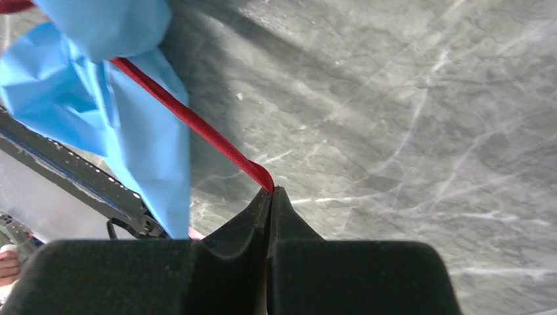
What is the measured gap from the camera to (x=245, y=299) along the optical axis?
2.31 inches

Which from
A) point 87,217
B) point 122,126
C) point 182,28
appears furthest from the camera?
point 87,217

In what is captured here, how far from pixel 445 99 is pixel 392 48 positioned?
0.04 metres

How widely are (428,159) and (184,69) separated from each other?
0.17m

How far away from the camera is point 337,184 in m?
0.21

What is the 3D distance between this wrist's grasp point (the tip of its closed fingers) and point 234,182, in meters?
0.11

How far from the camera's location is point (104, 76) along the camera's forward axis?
145mm

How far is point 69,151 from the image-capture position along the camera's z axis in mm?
353

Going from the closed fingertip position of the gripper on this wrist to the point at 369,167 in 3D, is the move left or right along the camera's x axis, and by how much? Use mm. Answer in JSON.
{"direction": "right", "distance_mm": 62}

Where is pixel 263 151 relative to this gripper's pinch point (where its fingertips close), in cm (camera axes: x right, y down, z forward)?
(-1.0, -2.2, 6.7)

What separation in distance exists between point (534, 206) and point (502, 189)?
0.75 inches

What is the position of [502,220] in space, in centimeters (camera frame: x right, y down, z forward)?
(13.2, 3.9, 17.0)

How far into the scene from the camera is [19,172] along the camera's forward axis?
470 mm

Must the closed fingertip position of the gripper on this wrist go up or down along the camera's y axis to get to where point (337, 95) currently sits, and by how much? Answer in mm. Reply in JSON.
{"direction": "up", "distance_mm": 54}

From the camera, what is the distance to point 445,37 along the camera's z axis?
0.13 meters

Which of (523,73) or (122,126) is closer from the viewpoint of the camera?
(523,73)

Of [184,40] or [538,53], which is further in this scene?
[184,40]

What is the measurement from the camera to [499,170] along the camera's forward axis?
0.15 meters

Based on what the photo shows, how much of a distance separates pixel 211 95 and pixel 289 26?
7.9cm

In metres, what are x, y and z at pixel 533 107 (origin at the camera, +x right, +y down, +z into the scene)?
(0.115, -0.022, 0.130)

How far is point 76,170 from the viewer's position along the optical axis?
376mm

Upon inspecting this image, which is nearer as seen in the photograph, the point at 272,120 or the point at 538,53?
the point at 538,53

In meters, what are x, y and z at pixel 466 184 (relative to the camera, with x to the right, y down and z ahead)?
(0.107, 0.017, 0.166)

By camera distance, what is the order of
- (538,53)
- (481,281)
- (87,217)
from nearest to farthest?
(538,53)
(481,281)
(87,217)

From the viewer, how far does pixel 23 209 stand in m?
0.61

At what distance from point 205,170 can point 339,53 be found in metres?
0.16
